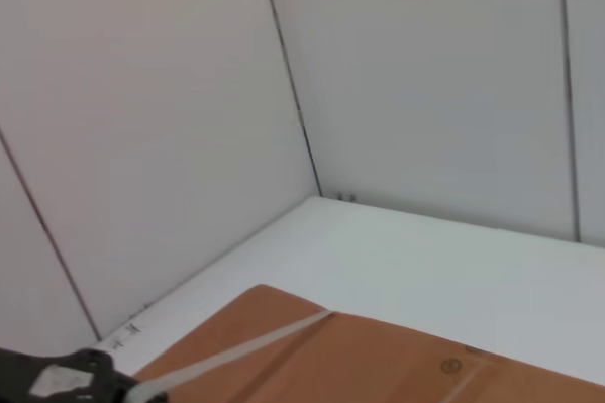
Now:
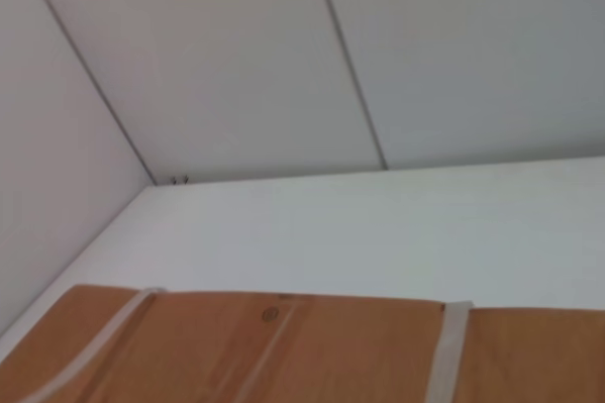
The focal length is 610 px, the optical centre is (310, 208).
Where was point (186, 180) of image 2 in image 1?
[353, 198]
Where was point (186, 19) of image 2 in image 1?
[407, 43]
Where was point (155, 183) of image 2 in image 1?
[320, 194]
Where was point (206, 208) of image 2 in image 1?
[373, 229]
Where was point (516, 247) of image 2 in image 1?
out of view
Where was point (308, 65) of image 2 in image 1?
[524, 112]
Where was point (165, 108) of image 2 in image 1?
[357, 123]
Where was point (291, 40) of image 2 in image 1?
[513, 84]
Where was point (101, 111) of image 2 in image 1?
[295, 113]
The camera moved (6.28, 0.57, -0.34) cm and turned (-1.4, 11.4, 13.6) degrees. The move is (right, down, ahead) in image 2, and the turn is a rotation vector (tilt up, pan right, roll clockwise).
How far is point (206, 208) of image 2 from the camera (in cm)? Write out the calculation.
Match in image 1: (373, 229)
Lens distortion: small
With the camera's turn undone = (373, 229) rotated by (1.4, -11.4, -13.6) degrees = (254, 213)
Disparity in x = 254 − 206 = 48 px
Pixels from centre = 254 − 310 = -56 px
Depth = (focal length × move right − pixels from centre × move ahead) ÷ disparity = (610 × 6.28 − (-56) × (-0.34)) ÷ 48 = (3830.8 − 19.04) ÷ 48 = 3811.76 ÷ 48 = 79.4 cm
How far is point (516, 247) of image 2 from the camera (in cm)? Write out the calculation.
Match in image 1: out of view, so can't triangulate
Depth ≈ 51.2 cm
